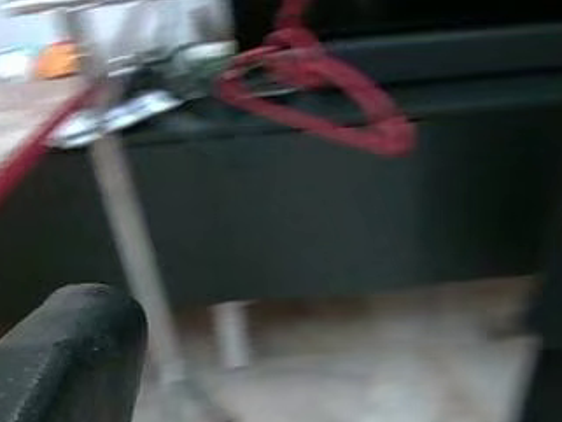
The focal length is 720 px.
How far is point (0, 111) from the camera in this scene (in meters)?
0.869

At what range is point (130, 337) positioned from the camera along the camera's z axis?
3.70 inches

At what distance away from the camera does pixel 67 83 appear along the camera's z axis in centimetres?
91.7

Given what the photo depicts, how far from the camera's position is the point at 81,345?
0.078 meters

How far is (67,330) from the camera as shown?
8.1 centimetres

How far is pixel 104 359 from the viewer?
0.267 ft

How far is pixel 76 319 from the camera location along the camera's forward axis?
84 millimetres
